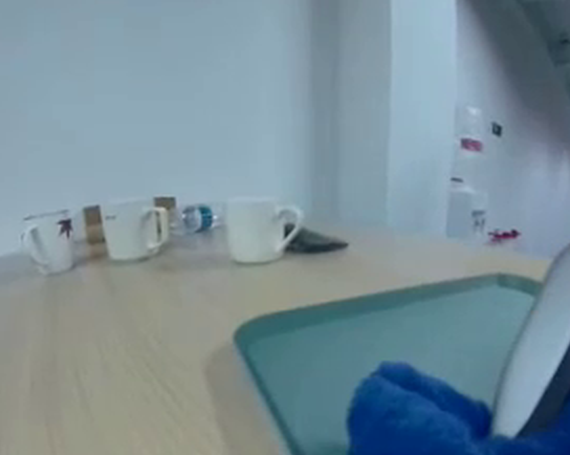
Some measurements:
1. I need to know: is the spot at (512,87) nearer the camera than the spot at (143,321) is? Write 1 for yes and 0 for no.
0
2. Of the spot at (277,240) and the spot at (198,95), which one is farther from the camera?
The spot at (198,95), by depth.
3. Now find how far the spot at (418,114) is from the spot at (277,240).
Close to 101.3cm.
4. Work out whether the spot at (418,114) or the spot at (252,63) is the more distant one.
It's the spot at (418,114).
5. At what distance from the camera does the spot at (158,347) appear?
The camera is 22.1cm from the spot at (158,347).
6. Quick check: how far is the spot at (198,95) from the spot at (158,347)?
I get 88.1cm.
